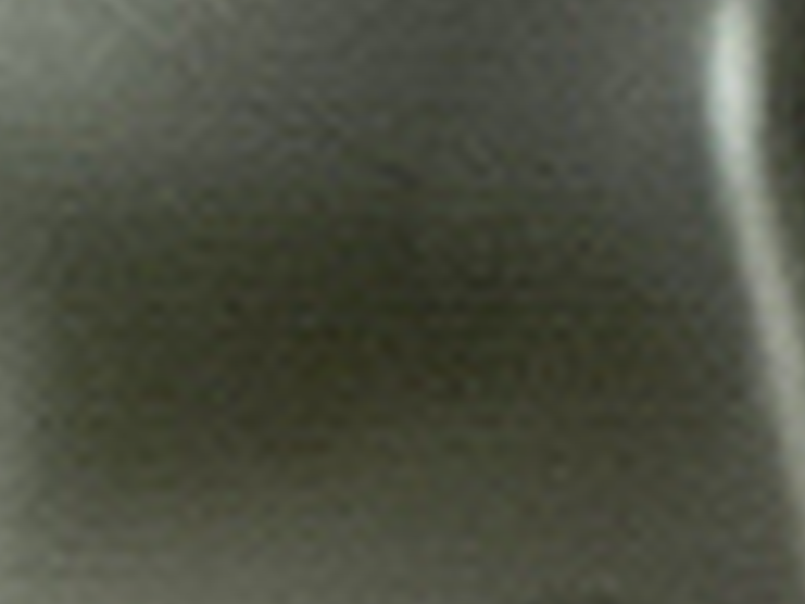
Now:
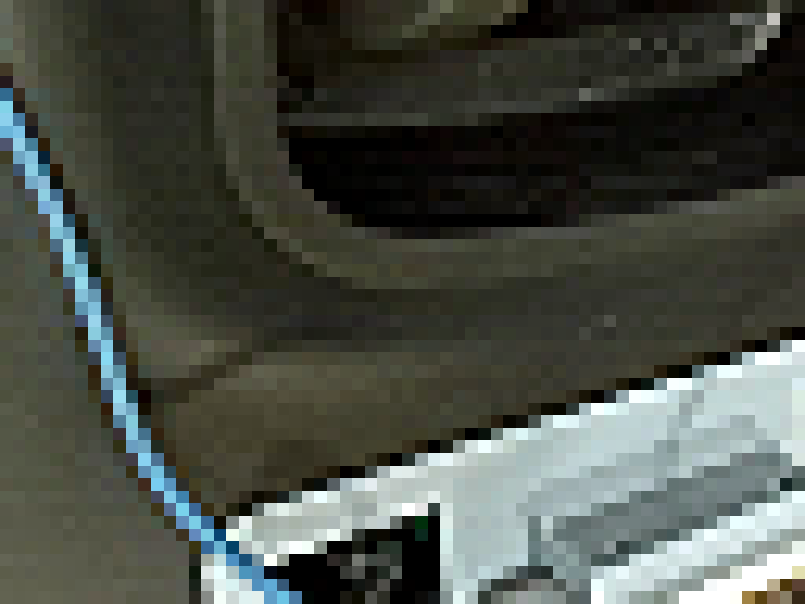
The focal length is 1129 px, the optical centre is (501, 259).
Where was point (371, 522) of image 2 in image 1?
out of view
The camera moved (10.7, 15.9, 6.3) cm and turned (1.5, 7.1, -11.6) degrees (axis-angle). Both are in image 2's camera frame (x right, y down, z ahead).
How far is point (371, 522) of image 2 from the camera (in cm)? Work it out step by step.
Match in image 1: out of view, so can't triangulate
Estimated depth ~ 23.5 cm
